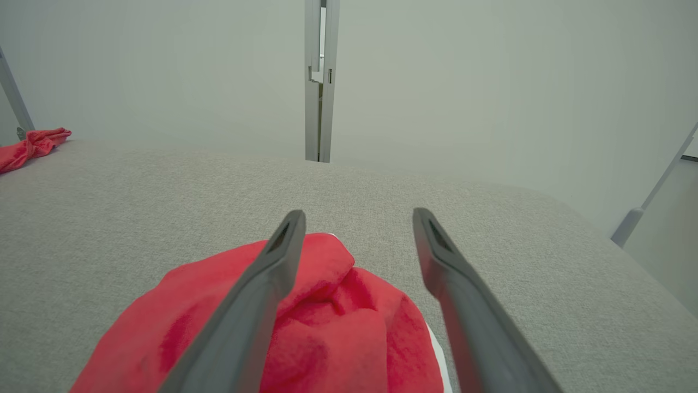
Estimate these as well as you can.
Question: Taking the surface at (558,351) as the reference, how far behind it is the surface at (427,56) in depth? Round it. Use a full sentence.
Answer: The depth gap between the surface at (558,351) and the farther surface at (427,56) is 45 cm.

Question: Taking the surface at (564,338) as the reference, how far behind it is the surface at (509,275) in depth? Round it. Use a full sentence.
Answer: The depth gap between the surface at (564,338) and the farther surface at (509,275) is 6 cm.

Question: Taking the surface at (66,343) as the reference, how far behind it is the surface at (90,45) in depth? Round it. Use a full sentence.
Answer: The depth gap between the surface at (66,343) and the farther surface at (90,45) is 54 cm.

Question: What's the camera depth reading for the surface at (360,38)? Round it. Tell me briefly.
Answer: The surface at (360,38) is at a depth of 66 cm.

